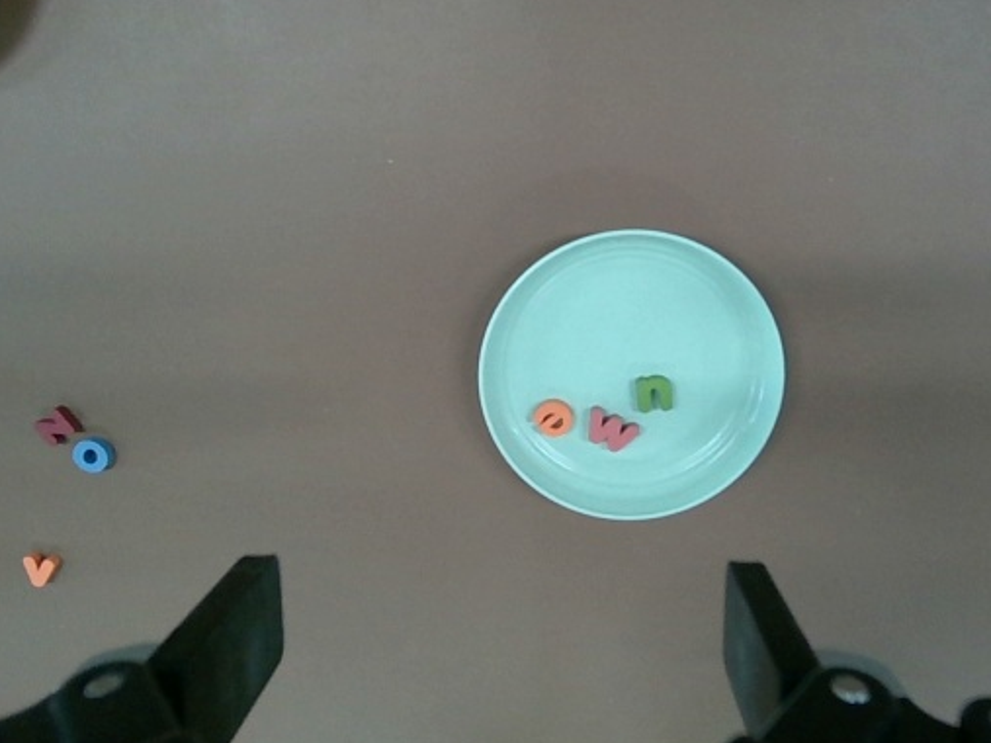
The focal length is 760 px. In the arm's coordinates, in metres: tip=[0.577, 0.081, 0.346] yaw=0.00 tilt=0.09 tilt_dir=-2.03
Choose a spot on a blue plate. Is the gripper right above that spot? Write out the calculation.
Blue plate: at (618, 307)
Spot straight below the gripper: (559, 291)
Offset right in the picture ≈ 0.039 m
Offset up in the picture ≈ -0.012 m
Picture right, in the arm's axes = (cos(yaw), sin(yaw)) = (cos(0.00), sin(0.00)) = (1.000, 0.000)
Picture up, in the arm's axes = (-sin(yaw), cos(yaw)) = (0.000, 1.000)
Move = offset right · picture right + offset up · picture up = 0.039 · (1.000, 0.000) + (-0.012) · (0.000, 1.000) = (0.039, -0.012) m
Goal = tip + move = (0.577, 0.081) + (0.039, -0.012) = (0.616, 0.069) m
Length of the move = √(0.039² + (-0.012)²) = 0.041 m
Lined up (within 0.02 m)? 0.041 ≥ 0.02, so no
